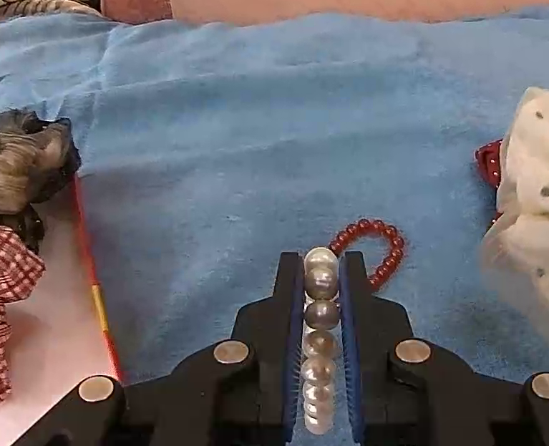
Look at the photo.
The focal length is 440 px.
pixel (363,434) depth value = 7.2cm
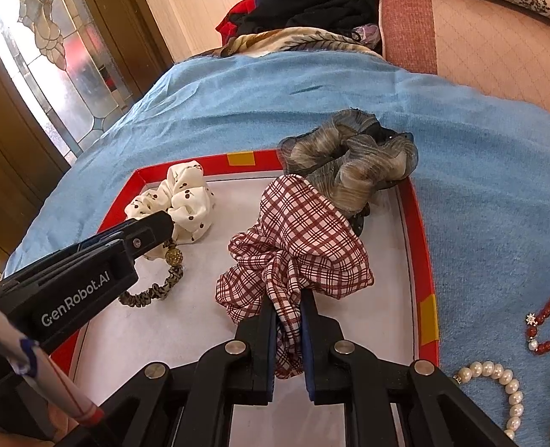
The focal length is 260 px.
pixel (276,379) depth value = 12.9cm
